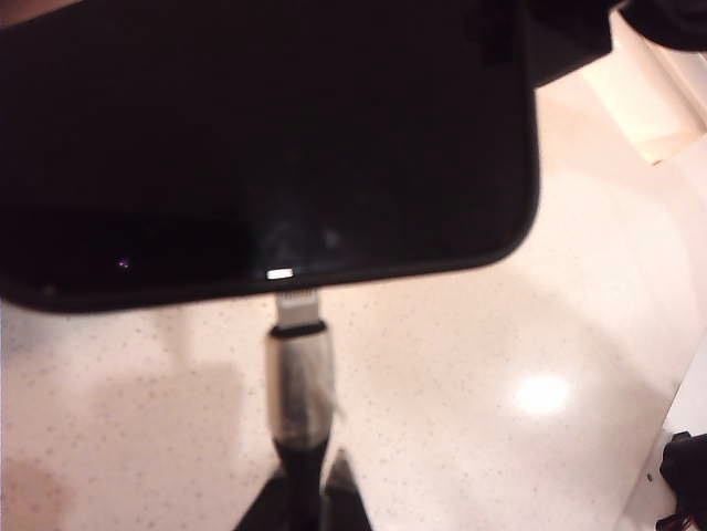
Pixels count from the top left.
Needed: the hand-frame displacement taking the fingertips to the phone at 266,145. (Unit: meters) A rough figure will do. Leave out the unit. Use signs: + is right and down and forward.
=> (0.00, -0.06, 0.00)
